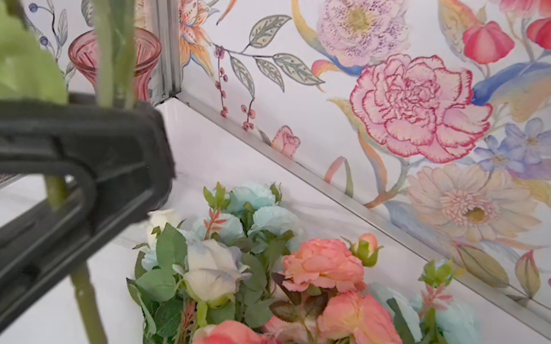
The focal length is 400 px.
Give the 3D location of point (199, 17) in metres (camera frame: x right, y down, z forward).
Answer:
(-0.132, -0.245, 0.663)

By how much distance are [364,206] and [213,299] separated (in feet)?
1.029

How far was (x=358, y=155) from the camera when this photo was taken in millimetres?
584

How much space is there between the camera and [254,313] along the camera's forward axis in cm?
39.6

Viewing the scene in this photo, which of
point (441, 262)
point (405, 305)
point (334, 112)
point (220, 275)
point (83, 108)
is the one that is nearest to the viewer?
point (83, 108)

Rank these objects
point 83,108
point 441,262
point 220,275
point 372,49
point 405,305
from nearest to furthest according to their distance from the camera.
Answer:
point 83,108 < point 220,275 < point 405,305 < point 441,262 < point 372,49

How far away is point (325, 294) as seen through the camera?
1.260 ft

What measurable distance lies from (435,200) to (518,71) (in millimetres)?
176

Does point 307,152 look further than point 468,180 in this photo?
Yes

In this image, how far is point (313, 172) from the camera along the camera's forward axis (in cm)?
65.6

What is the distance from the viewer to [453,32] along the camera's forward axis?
0.439 m

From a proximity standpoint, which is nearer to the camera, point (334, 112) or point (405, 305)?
point (405, 305)

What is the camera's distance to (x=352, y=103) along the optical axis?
0.552 metres

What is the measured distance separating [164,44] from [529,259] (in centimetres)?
62.0

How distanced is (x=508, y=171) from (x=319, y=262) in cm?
24.7

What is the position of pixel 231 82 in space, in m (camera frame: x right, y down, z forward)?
(-0.080, -0.145, 0.685)

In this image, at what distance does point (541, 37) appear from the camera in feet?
1.306

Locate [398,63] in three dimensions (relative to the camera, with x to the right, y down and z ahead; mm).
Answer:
(140, -119, 490)

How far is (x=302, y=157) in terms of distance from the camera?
657 mm

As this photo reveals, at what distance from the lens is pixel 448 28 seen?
1.444 ft

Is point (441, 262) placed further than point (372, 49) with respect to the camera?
No

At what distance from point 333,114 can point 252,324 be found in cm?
30.6

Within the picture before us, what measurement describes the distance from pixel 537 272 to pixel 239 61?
477 mm
